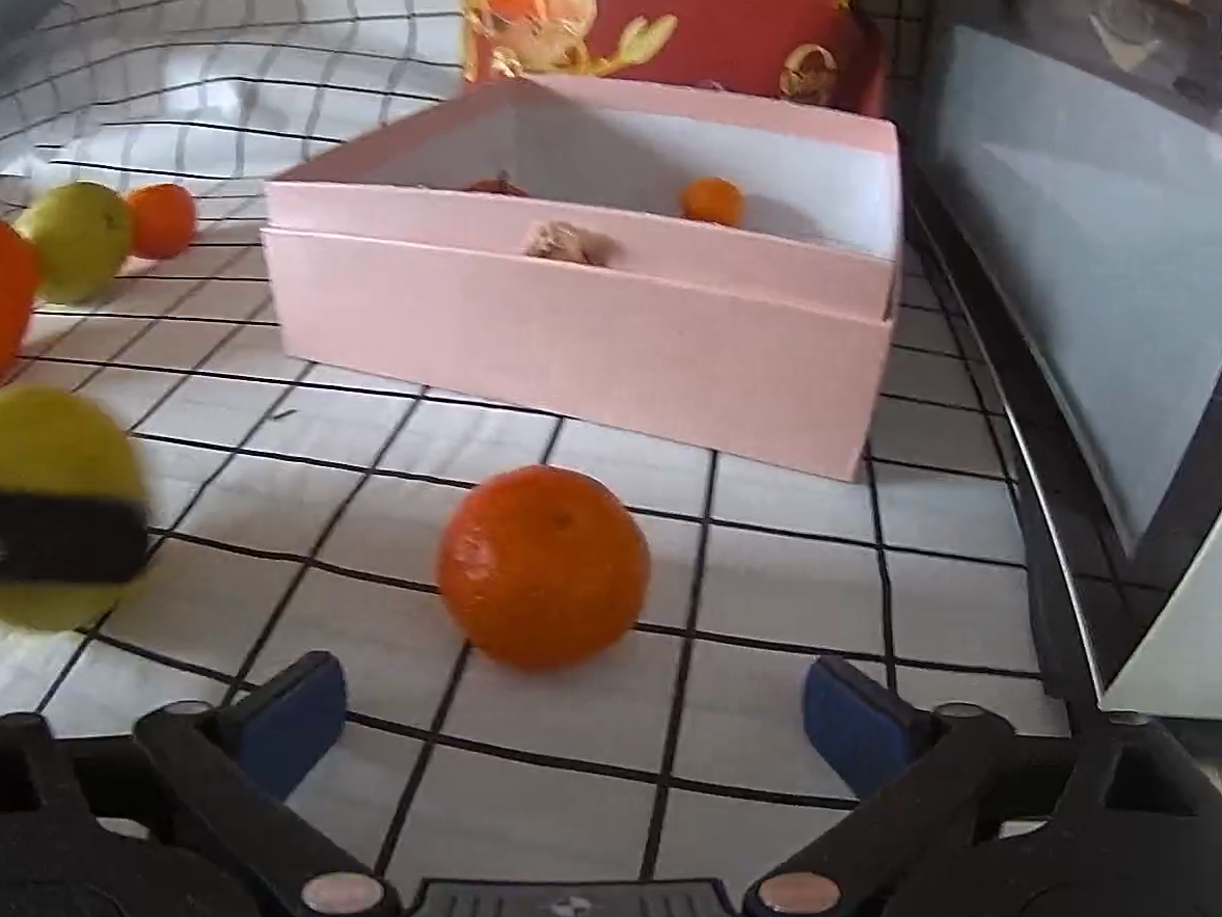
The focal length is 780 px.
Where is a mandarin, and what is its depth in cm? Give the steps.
Location: (543, 568)
Opposite edges: (486, 480), (597, 656)
Size in pixels = sqrt((597 - 486)^2 + (656 - 480)^2) = 208 px
True size: about 4.3 cm
Depth = focal length * true size / size in pixels = 780 * 4.3 / 208 = 16.1 cm
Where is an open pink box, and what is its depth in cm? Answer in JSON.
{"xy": [585, 334], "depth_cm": 21.9}
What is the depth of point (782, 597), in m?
0.182
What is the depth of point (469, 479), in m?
0.217
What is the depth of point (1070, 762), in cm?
6.9
